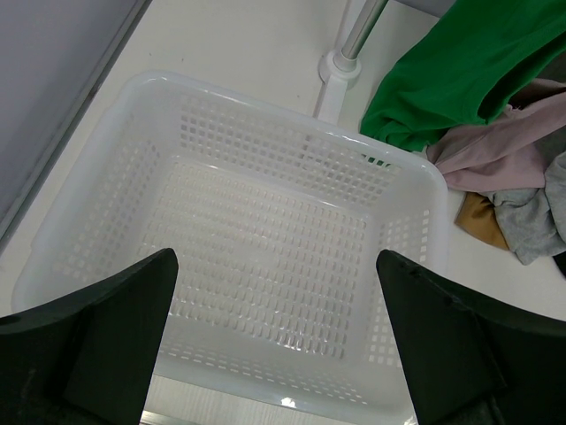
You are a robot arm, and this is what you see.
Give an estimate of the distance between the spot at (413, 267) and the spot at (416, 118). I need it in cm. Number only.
39.0
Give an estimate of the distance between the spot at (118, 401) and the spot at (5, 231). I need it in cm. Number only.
36.4
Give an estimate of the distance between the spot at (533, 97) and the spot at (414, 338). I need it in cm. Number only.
35.7
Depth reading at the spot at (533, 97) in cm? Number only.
35.1
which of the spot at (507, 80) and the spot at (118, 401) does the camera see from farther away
spot at (507, 80)
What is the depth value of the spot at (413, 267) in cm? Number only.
12.1
